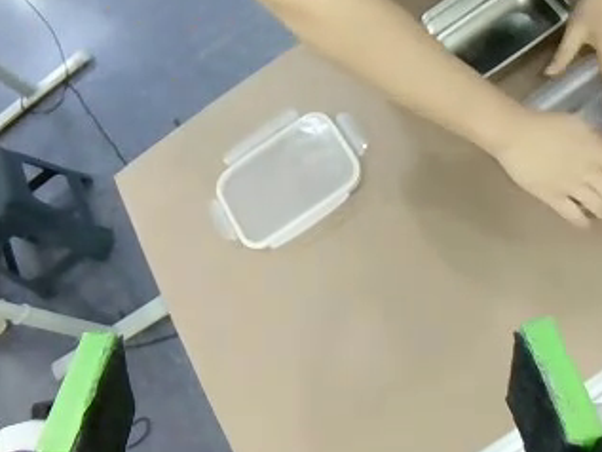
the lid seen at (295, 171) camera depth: 0.913 m
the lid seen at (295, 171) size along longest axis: 0.222 m
